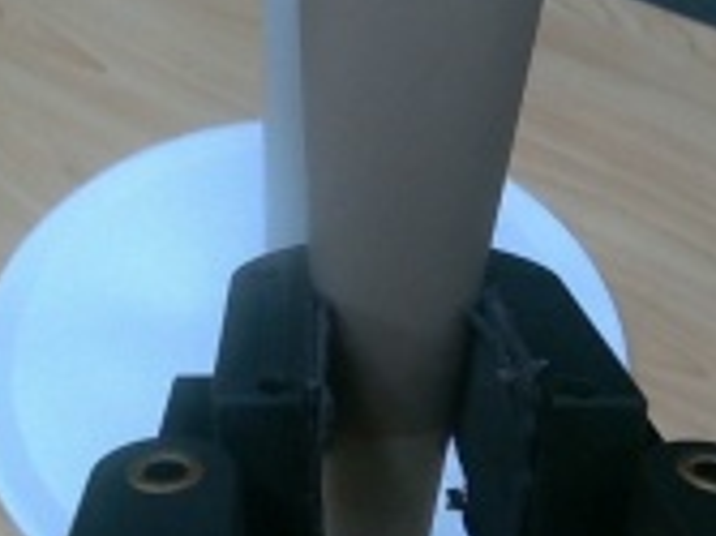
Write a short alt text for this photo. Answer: Black gripper jaws hold a long, pale object above a round white item on a wood-grain surface.
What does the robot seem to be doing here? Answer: Gripping a pale object over a round white item
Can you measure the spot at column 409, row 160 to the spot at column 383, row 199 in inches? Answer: Approx. 0.2 in.
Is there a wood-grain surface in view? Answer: Yes, a light wood-grain surface is visible in the background.
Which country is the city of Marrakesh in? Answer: Marrakesh is in Morocco.
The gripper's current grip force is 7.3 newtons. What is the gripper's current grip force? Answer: The gripper's current grip force is 7.3 newtons.
